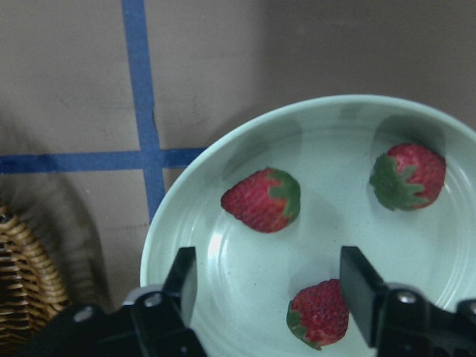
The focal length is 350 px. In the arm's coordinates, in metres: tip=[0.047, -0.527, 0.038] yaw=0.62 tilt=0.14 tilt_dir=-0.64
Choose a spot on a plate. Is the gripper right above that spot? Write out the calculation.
Plate: pixel (328, 140)
Spot straight below the gripper: (264, 231)
Offset right in the picture ≈ 0.031 m
Offset up in the picture ≈ 0.049 m
Picture right, in the arm's axes = (cos(yaw), sin(yaw)) = (cos(0.62), sin(0.62)) = (0.814, 0.581)
Picture up, in the arm's axes = (-sin(yaw), cos(yaw)) = (-0.581, 0.814)
Move = offset right × picture right + offset up × picture up = 0.031 × (0.814, 0.581) + 0.049 × (-0.581, 0.814) = (-0.003, 0.058) m
Target = tip + move = (0.047, -0.527) + (-0.003, 0.058) = (0.044, -0.469) m
Length of the move = √((-0.003)² + 0.058²) = 0.058 m
Lined up (within 0.02 m)? 0.058 ≥ 0.02, so no
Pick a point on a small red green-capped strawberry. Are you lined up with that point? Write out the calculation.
Small red green-capped strawberry: pixel (265, 200)
Spot straight below the gripper: (264, 231)
Offset right in the picture ≈ -0.001 m
Offset up in the picture ≈ 0.024 m
Picture right, in the arm's axes = (cos(yaw), sin(yaw)) = (cos(0.62), sin(0.62)) = (0.814, 0.581)
Picture up, in the arm's axes = (-sin(yaw), cos(yaw)) = (-0.581, 0.814)
Move = offset right × picture right + offset up × picture up = -0.001 × (0.814, 0.581) + 0.024 × (-0.581, 0.814) = (-0.015, 0.019) m
Target = tip + move = (0.047, -0.527) + (-0.015, 0.019) = (0.032, -0.508) m
Length of the move = √((-0.015)² + 0.019²) = 0.024 m
Lined up (within 0.02 m)? 0.024 ≥ 0.02, so no
